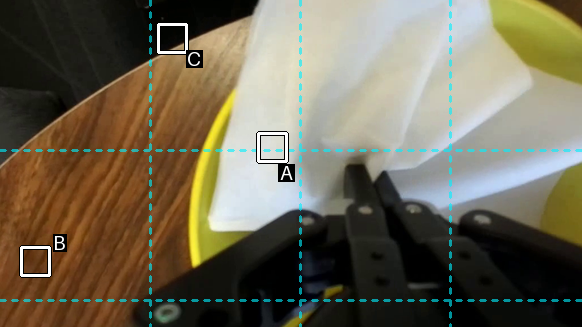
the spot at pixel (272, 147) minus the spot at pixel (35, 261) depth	-57 millimeters
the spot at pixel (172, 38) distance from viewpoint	1184 millimeters
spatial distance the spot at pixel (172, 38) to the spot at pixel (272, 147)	1136 millimeters
